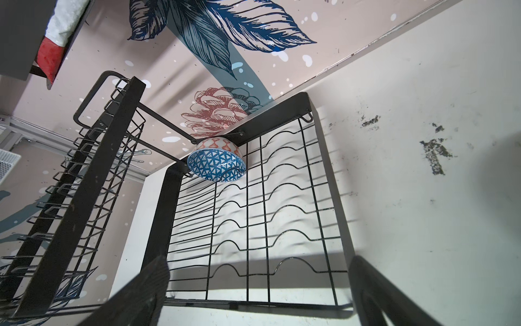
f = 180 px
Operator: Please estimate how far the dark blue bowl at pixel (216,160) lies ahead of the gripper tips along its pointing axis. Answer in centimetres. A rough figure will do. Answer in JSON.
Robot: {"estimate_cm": 27}
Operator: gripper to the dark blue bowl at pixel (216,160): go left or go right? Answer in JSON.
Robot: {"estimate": "left"}
